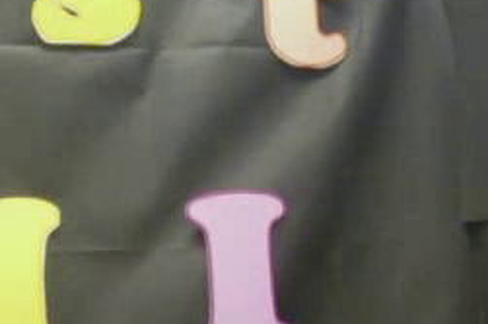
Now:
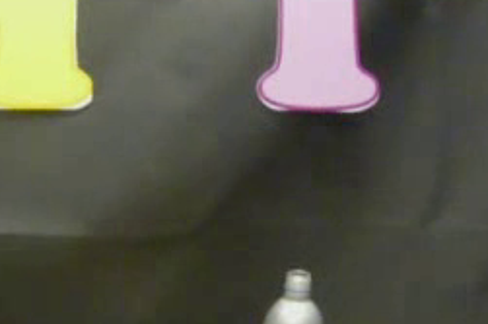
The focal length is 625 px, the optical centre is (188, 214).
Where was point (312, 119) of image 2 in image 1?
out of view
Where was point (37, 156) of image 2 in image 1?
out of view
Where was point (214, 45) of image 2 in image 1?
[159, 312]
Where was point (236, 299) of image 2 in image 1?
out of view
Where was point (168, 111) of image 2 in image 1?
out of view
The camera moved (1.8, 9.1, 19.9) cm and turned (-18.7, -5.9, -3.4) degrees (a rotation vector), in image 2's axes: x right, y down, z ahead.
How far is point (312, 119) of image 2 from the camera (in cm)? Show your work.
Match in image 1: out of view, so can't triangulate
Estimated depth ≈ 77.1 cm
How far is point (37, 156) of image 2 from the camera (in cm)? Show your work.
Match in image 1: out of view, so can't triangulate
Estimated depth ≈ 75.1 cm
